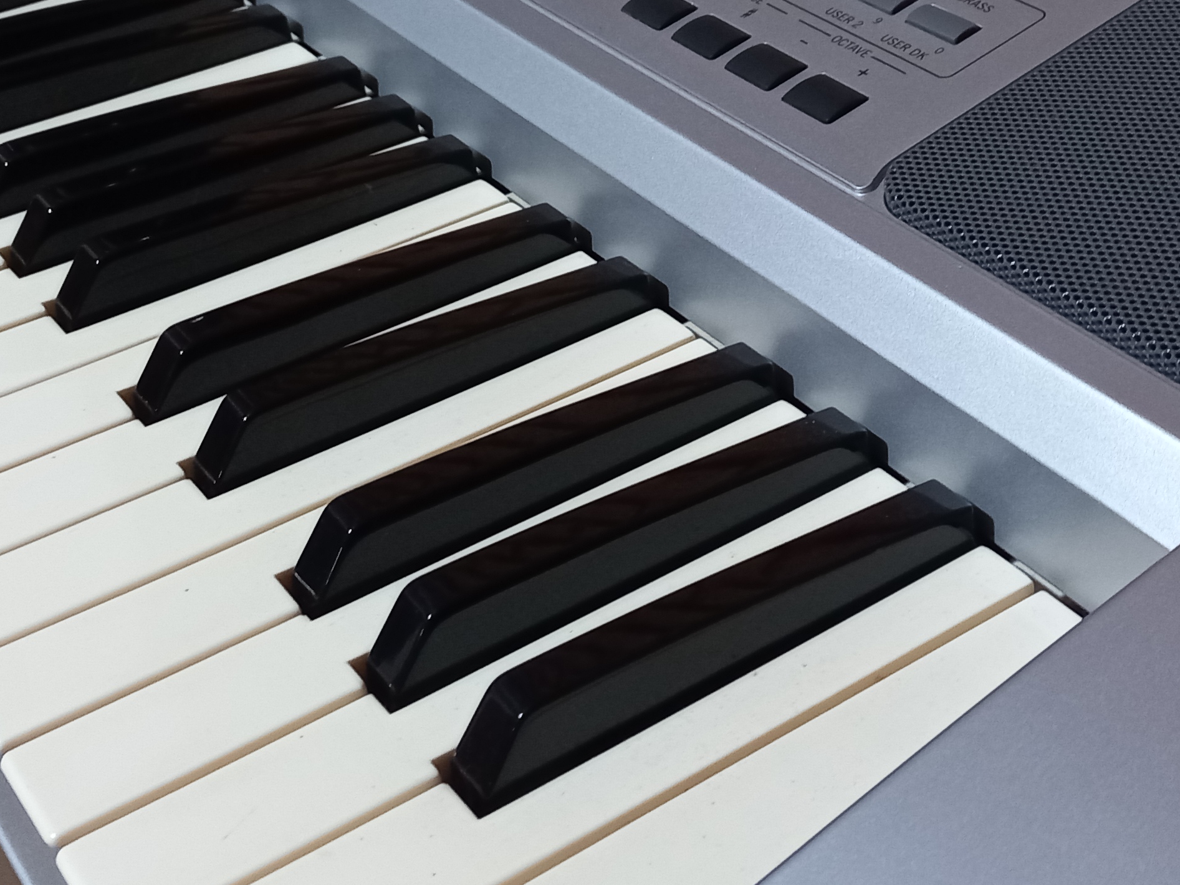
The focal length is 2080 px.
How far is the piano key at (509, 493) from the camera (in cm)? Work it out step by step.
Edges: (290, 576), (765, 357)
Real span ≈ 9.1 cm
Apparent span = √((765 - 290)² + (576 - 357)²) = 523 px
Distance from the camera = focal length · real span / apparent span = 2080 · 9.1 / 523 = 36.2 cm
